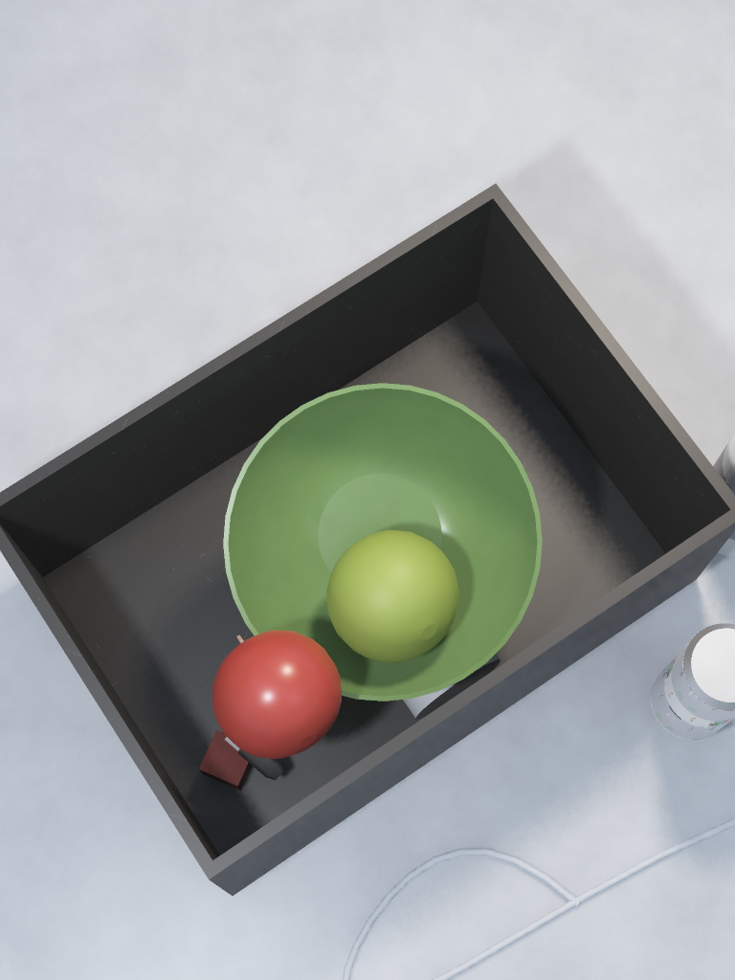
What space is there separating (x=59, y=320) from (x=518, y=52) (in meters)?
0.400

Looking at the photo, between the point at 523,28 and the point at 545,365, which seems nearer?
the point at 545,365

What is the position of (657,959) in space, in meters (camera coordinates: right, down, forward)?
(0.187, 0.304, 1.109)

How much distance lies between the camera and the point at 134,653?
1.163m

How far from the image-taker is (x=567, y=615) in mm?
1170

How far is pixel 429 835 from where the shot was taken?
113.1 centimetres

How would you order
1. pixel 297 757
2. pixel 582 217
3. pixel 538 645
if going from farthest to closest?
pixel 582 217 > pixel 297 757 > pixel 538 645

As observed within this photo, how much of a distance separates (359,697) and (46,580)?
0.261 meters

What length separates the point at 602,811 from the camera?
1135 mm

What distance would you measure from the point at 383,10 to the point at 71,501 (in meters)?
0.478

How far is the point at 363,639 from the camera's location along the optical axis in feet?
3.387

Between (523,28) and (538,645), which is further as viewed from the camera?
(523,28)

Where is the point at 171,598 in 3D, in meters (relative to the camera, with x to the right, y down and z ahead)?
(-0.134, 0.074, 1.174)

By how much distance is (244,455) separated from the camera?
1.203 meters

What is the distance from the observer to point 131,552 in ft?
3.881

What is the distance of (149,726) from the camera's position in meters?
1.149

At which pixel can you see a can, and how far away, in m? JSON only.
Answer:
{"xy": [698, 685], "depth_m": 1.024}

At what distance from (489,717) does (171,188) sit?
17.93 inches
